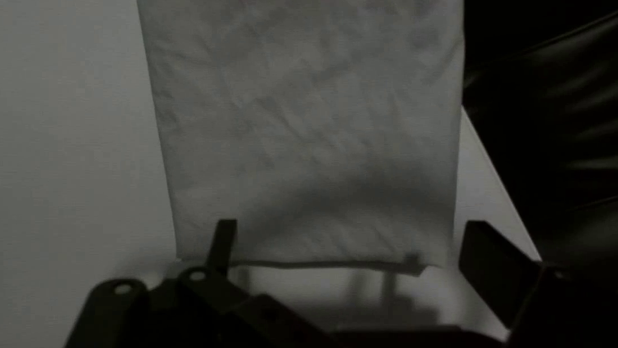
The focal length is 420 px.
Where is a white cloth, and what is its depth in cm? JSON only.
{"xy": [312, 118], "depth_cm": 23.7}
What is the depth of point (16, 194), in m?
0.335
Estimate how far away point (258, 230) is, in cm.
27.3
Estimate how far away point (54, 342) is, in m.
0.385
